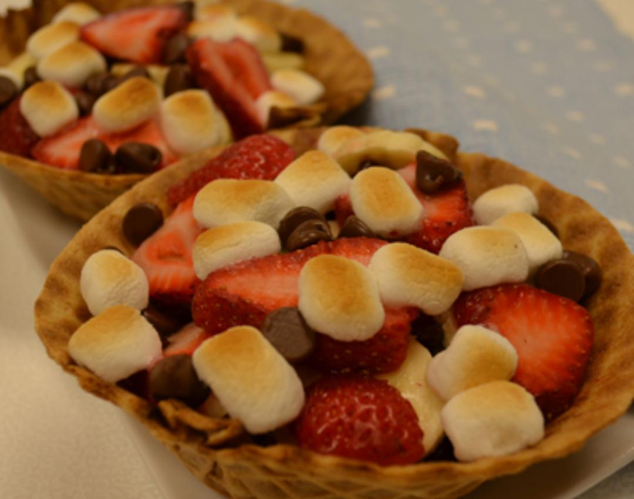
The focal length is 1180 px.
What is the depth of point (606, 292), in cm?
21.1
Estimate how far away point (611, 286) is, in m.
0.210
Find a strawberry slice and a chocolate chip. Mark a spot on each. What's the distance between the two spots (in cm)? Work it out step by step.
Strawberry slice: at (536, 339), depth ~ 19.1 cm
Chocolate chip: at (176, 381), depth ~ 17.8 cm
Offset across the image ~ 5.7 cm
Depth offset = 19.1 - 17.8 = 1.3 cm
Straight-line distance = sqrt(offset across the image**2 + depth offset**2) = sqrt(5.7**2 + 1.3**2) = 5.8 cm
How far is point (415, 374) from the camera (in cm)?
18.8
